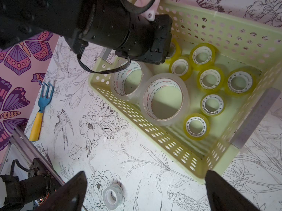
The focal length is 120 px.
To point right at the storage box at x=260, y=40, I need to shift 164 millimeters to the right and 90 millimeters up.
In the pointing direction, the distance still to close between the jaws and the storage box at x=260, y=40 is 142 millimeters.
